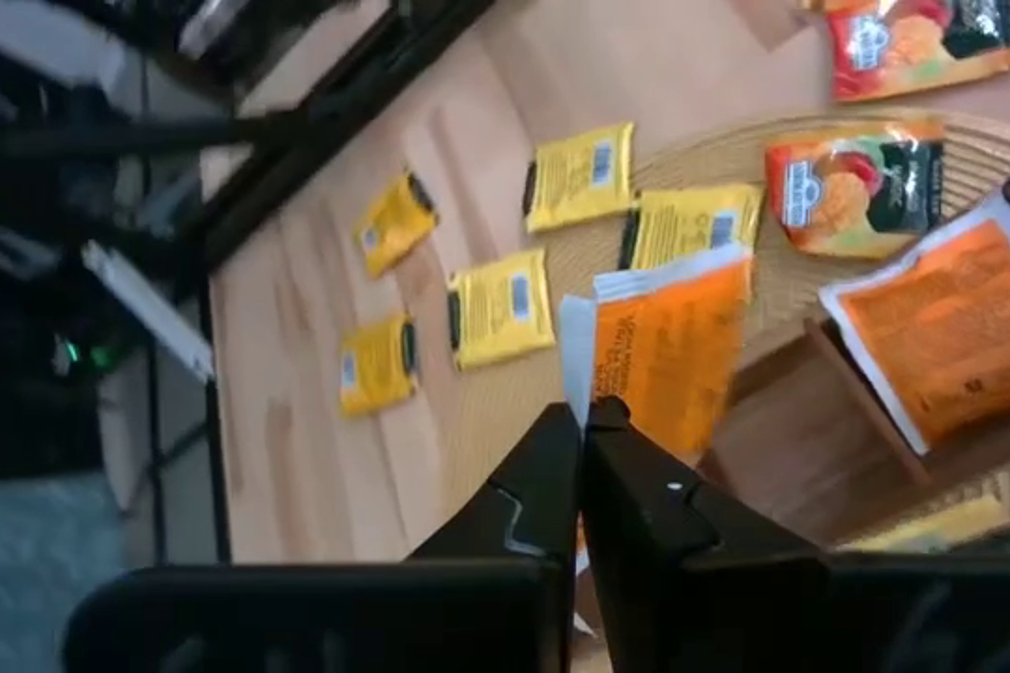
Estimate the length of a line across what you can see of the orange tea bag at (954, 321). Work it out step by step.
Physical span ≈ 6.9 cm
Edge pixels: (913, 247), (1003, 409)
Apparent span = √((1003 - 913)² + (409 - 247)²) = 185 px
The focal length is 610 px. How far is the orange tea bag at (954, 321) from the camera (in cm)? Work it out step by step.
Distance = focal length × physical span / apparent span = 610 × 6.9 / 185 = 22.8 cm
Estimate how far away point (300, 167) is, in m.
0.544
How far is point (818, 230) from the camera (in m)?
0.280
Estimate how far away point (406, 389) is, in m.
0.414
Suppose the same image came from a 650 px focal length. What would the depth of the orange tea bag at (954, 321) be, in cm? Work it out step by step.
Distance = focal length × physical span / apparent span = 650 × 6.9 / 185 = 24.2 cm
